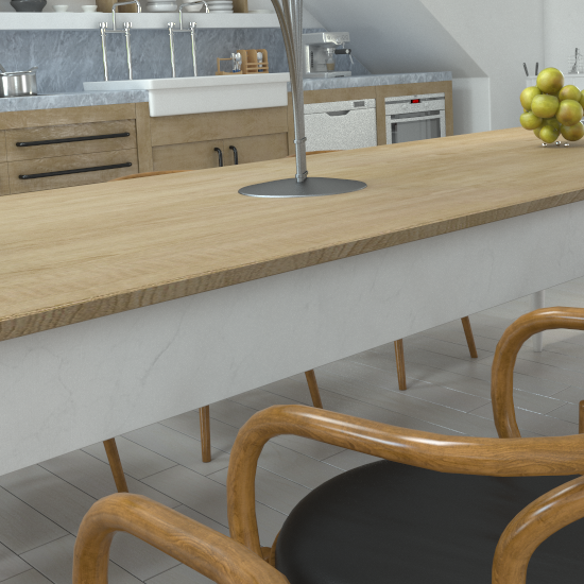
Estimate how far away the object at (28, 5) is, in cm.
544.3
